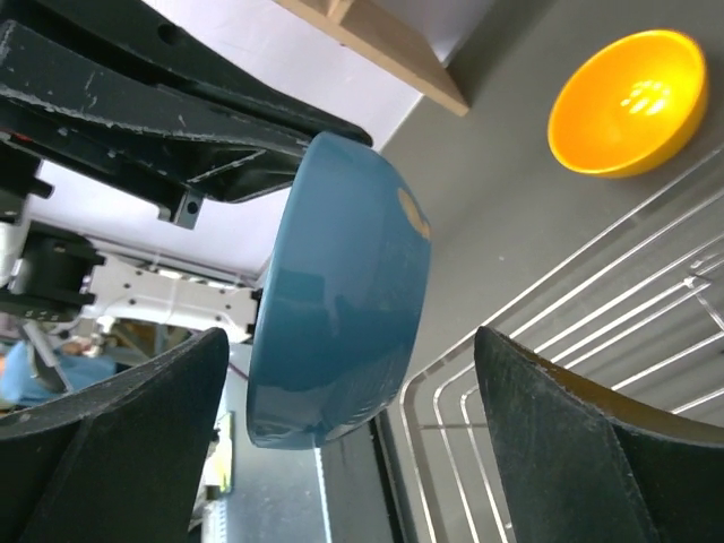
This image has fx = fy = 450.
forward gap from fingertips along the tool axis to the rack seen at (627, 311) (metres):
0.120
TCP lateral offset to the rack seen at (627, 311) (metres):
right 0.214
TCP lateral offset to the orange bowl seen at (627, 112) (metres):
right 0.226
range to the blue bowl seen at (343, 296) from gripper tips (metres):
0.033
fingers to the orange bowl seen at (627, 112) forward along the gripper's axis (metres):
0.258
